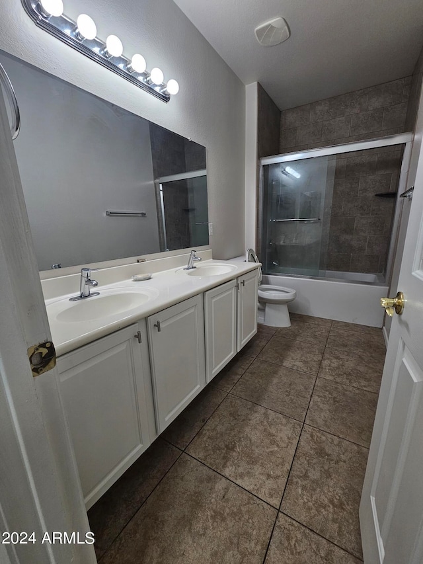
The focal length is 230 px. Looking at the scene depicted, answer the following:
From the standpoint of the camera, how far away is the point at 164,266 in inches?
68.1

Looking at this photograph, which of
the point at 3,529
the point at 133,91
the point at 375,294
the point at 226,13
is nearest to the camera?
the point at 3,529

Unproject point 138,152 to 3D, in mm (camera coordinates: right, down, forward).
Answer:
(-464, -824, 1492)

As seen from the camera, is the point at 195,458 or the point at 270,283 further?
the point at 270,283

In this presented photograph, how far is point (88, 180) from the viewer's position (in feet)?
4.07

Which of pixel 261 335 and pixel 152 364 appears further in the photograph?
pixel 261 335

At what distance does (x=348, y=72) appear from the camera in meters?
2.43

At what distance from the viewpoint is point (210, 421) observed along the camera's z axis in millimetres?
1372

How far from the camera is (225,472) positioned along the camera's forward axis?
1.09m

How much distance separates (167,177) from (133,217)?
1.51ft

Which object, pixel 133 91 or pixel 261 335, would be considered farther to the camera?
pixel 261 335

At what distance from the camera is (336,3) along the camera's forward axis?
168 centimetres

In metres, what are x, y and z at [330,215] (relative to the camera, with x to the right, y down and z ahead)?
(1.59, -0.88, 3.13)

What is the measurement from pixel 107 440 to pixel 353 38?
10.8 feet

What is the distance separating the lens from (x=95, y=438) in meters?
0.81

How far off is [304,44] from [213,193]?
1.47m

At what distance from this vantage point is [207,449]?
1205 mm

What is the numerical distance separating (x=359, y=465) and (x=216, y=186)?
7.33ft

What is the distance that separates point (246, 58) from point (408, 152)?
1.72 metres

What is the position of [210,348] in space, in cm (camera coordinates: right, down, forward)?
(-1, 41, 144)

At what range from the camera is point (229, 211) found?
99.9 inches

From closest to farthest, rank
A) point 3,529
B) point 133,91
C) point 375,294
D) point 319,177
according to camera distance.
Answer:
point 3,529 → point 133,91 → point 375,294 → point 319,177

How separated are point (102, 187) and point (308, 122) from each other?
118 inches
